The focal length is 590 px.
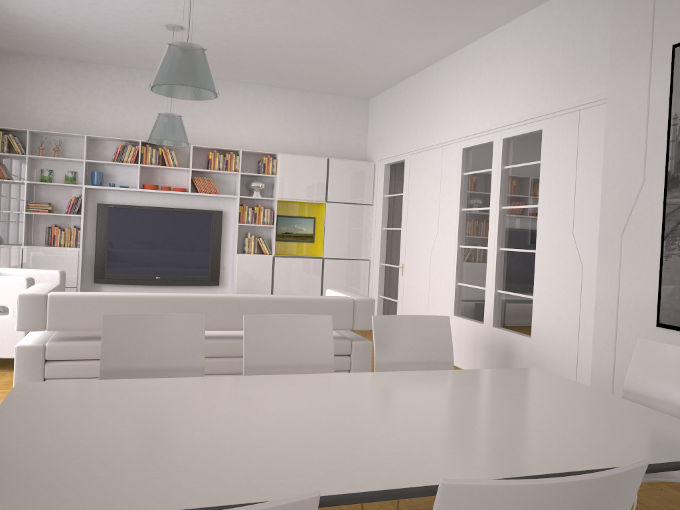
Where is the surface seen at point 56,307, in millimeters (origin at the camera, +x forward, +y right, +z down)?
(4061, -1958, 449)

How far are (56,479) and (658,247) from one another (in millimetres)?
3614

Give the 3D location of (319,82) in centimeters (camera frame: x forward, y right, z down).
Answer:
(832, -30, -227)

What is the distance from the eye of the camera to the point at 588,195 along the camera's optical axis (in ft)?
15.1

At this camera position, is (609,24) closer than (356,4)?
Yes

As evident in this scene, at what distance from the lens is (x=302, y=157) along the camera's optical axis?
8510 mm

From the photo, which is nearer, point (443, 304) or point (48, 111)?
point (443, 304)

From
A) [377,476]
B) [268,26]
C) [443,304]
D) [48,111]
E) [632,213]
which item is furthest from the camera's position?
[48,111]

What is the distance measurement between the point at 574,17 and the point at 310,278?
16.5 feet

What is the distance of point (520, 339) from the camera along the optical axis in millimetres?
5333

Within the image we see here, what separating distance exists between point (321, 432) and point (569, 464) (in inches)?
29.5

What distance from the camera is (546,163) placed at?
5.09m

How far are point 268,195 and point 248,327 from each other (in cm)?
583

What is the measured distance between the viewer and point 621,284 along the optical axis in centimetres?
403

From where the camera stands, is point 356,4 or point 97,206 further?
point 97,206

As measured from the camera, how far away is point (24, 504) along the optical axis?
1.31 metres

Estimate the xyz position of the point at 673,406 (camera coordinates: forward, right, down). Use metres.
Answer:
(2.56, 1.45, 0.71)

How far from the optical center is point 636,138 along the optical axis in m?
3.96

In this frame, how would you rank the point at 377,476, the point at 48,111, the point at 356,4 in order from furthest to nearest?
1. the point at 48,111
2. the point at 356,4
3. the point at 377,476

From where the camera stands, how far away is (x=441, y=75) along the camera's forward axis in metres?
6.98

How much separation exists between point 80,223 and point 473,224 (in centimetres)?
514

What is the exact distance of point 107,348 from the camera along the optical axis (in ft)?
8.97

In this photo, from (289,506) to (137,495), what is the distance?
61 cm
